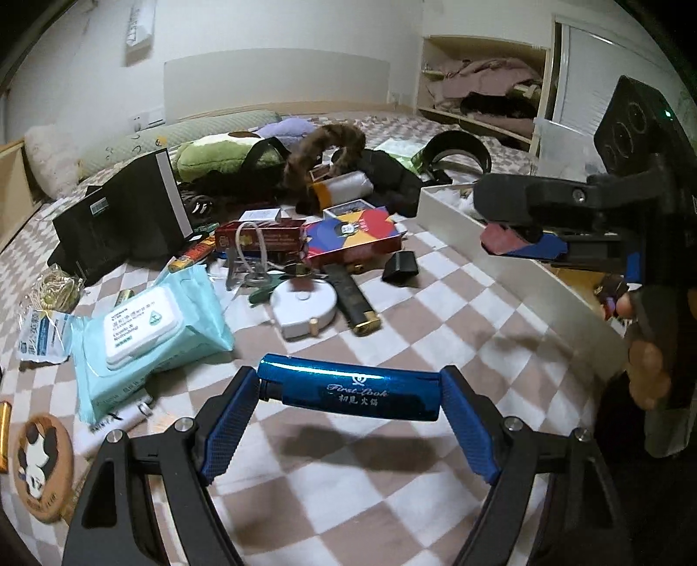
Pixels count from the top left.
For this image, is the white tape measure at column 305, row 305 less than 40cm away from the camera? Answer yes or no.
Yes.
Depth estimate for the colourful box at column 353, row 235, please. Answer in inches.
9.8in.
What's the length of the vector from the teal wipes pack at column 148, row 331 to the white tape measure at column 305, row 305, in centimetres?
11.8cm.
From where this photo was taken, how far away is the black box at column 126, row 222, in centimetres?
22.9cm.
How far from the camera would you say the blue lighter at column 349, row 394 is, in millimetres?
104mm.
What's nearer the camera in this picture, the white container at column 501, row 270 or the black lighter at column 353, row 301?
The black lighter.
